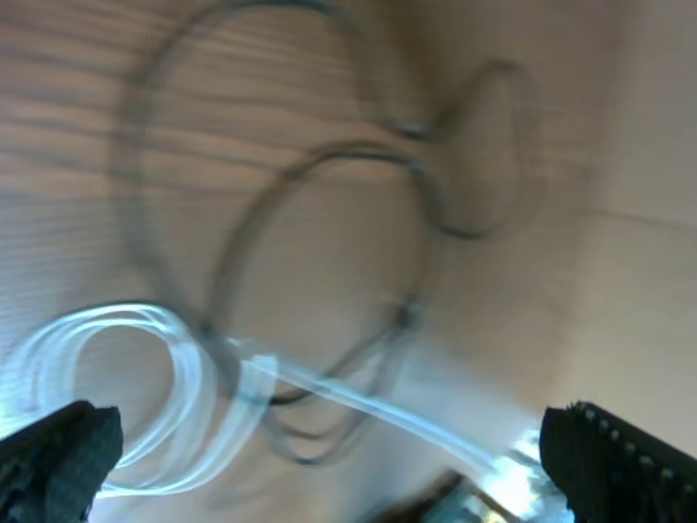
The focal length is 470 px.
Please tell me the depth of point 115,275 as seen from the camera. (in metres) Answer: 0.247 metres
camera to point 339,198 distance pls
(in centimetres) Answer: 35.6 centimetres
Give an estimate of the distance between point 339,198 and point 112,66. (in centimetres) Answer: 17.6 centimetres
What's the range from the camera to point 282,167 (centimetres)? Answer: 31.1 centimetres
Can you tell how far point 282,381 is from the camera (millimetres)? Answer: 357 millimetres
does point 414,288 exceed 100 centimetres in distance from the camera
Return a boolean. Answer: false
